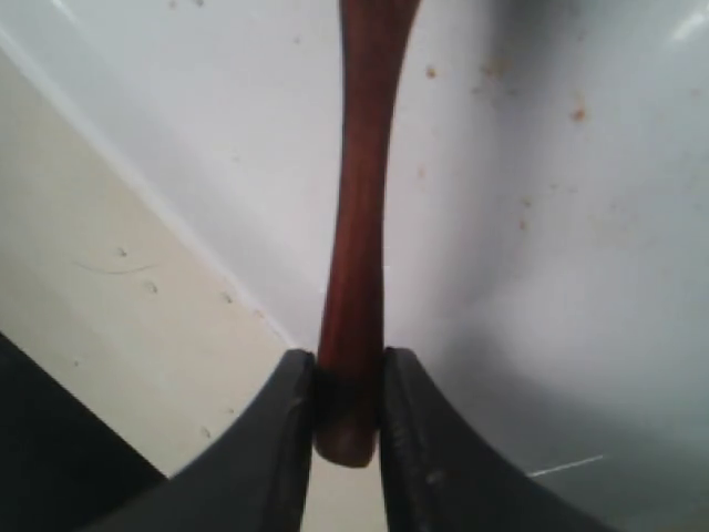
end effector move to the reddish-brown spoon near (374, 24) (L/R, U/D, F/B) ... 0.4 cm to the right, then 7.4 cm up, then 0.5 cm back
